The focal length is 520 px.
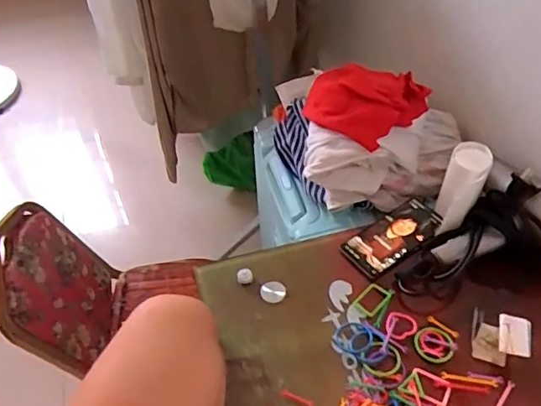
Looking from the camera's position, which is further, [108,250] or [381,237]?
[108,250]

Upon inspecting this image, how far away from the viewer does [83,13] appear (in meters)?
1.99

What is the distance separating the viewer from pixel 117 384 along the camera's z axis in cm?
54.2

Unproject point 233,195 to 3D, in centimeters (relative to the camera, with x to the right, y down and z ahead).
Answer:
(-12.2, -2.6, 172.9)

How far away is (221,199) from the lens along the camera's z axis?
69.20 inches

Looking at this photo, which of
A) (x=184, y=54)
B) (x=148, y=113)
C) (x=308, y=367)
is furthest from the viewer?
(x=148, y=113)

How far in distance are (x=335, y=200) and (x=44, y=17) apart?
1.78 meters

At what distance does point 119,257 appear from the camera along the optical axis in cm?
202.2

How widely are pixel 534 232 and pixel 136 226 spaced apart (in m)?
1.53

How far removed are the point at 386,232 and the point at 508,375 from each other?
9.50 inches

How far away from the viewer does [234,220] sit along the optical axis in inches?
71.27

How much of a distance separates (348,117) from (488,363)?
0.38m

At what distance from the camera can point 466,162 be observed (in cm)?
71.2

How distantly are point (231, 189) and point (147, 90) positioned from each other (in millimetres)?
442

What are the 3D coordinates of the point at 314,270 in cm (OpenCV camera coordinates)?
(6.2, 9.5, 74.3)

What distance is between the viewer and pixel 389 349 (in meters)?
0.65

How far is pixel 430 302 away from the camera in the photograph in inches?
28.24

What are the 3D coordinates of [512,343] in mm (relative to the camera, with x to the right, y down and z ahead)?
(282, 164, 621)

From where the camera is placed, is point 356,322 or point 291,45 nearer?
point 356,322

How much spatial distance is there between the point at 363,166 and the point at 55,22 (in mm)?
1686

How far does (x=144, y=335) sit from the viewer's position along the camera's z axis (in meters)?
0.58

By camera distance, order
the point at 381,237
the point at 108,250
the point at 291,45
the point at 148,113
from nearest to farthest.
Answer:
the point at 381,237 < the point at 291,45 < the point at 148,113 < the point at 108,250

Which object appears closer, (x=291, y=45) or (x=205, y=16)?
(x=205, y=16)
